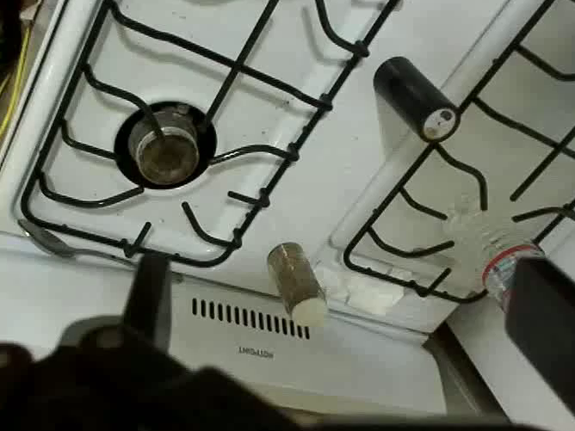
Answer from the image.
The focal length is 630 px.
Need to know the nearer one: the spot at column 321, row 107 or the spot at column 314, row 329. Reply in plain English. Pretty sure it's the spot at column 321, row 107.
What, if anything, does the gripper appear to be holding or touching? Nothing that can be clearly seen
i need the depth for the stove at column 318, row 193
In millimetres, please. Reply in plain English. Its depth is about 666 millimetres.
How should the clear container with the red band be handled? Gently, keeping it upright
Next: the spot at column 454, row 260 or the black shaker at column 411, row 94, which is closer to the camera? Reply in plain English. The closer one is the black shaker at column 411, row 94.
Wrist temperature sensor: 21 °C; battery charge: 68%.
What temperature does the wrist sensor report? The wrist sensor reports a temperature of 21 °C.
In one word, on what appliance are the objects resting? Stove
